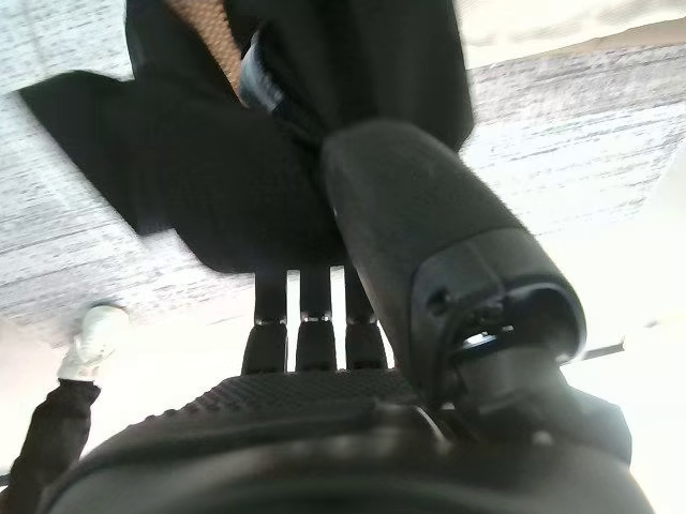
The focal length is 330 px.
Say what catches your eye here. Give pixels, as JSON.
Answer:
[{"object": "black garment", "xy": [215, 182]}]

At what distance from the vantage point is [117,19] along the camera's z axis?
0.704 metres
